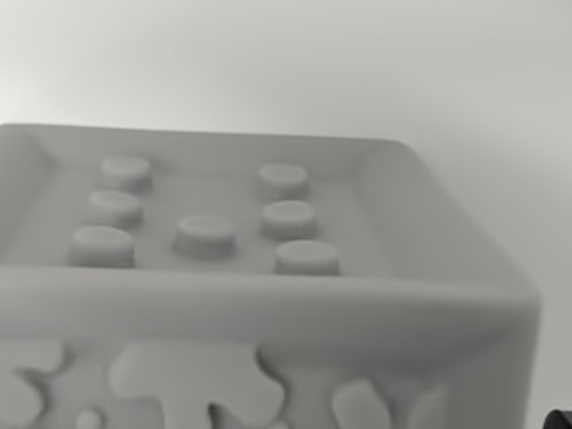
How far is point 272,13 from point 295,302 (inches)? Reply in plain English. In the real scene, point 272,13 and point 295,302 are separated by 2.0 inches, point to point.
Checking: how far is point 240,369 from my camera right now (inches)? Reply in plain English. Relative to the camera, point 240,369 sits at a depth of 2.9 inches.
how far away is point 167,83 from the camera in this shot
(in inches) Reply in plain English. The estimated depth of point 167,83 from the camera is 4.5 inches.
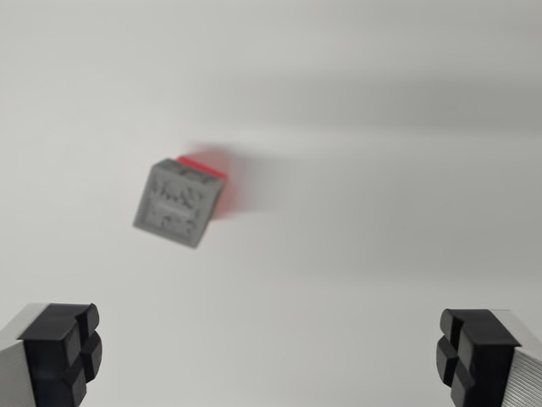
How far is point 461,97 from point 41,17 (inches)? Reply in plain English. In the real scene, point 461,97 and point 41,17 are separated by 16.4 inches, point to point.
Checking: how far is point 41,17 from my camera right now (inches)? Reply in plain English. Relative to the camera, point 41,17 sits at a depth of 16.3 inches.
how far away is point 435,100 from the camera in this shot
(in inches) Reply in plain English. The estimated depth of point 435,100 from the camera is 16.9 inches.
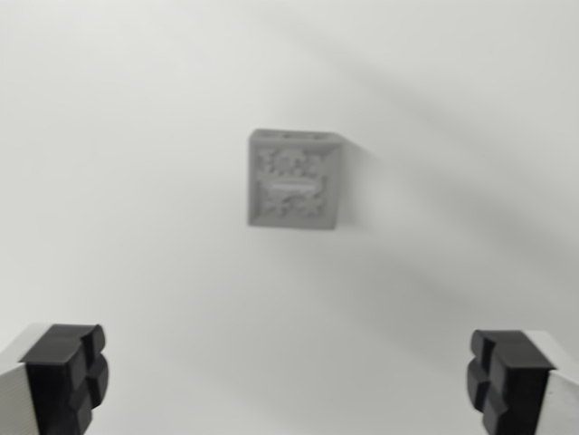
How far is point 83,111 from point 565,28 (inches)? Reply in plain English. In the real scene, point 83,111 and point 565,28 are separated by 12.4 inches, point to point.
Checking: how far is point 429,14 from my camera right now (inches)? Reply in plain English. Relative to the camera, point 429,14 sits at a depth of 11.3 inches.
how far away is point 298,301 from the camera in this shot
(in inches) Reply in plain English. The estimated depth of point 298,301 from the camera is 13.5 inches.
